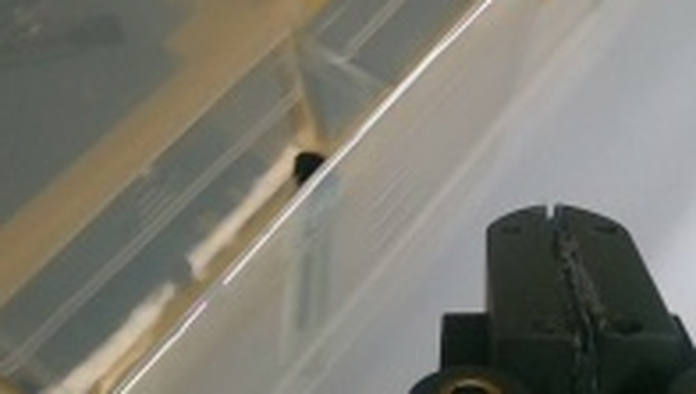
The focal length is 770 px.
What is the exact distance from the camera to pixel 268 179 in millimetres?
270

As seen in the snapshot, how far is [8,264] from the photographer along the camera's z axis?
0.197 m

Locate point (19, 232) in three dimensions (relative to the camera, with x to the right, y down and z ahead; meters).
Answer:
(-0.075, 0.009, 0.195)

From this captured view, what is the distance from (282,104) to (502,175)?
12.0 cm

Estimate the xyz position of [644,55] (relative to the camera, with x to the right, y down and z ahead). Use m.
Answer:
(0.141, -0.068, 0.349)

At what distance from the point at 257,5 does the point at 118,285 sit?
89 mm

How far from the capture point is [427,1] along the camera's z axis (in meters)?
0.267

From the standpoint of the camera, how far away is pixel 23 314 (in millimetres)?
209

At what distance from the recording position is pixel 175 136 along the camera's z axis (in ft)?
0.707

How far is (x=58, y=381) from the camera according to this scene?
235mm

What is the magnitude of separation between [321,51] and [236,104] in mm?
33

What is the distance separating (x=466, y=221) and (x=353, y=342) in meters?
0.068

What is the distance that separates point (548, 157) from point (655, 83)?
0.067 meters

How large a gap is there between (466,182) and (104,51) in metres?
0.177

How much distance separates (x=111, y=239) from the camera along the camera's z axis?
0.218 m

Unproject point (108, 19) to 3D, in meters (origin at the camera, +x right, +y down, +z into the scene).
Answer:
(-0.052, -0.039, 0.182)

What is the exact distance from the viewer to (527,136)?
0.334 m

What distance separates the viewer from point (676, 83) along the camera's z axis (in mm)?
340
